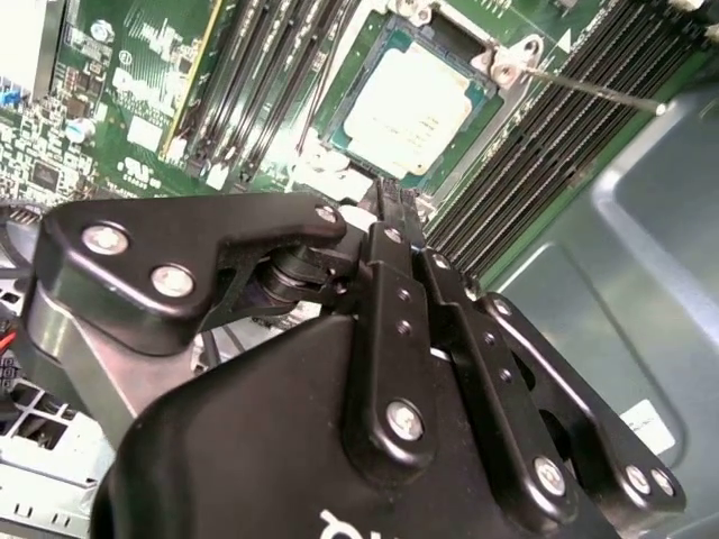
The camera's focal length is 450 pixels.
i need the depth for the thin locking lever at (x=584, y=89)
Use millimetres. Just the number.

140

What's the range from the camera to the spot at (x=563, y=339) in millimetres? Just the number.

180

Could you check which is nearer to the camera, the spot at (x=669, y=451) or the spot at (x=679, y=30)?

spot at (x=669, y=451)

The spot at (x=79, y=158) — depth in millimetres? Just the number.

205

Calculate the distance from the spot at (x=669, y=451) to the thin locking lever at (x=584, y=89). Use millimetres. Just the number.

112

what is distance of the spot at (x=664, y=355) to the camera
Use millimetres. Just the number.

140

